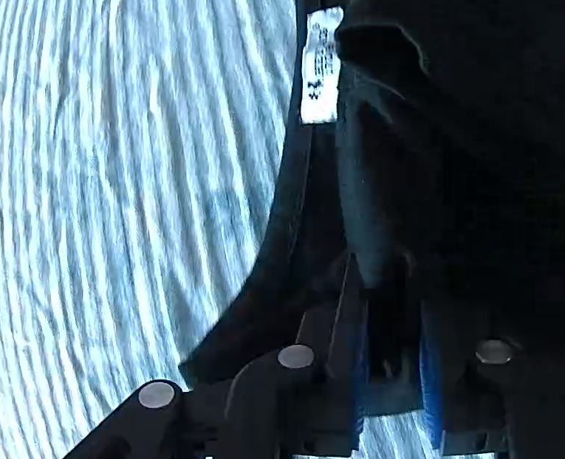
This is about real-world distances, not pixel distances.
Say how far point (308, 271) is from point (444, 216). About 4.3 cm
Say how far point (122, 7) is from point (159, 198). About 9.3 cm
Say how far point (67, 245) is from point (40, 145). About 4.7 cm
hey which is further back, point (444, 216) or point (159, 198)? Point (159, 198)
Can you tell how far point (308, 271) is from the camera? About 13.4 cm
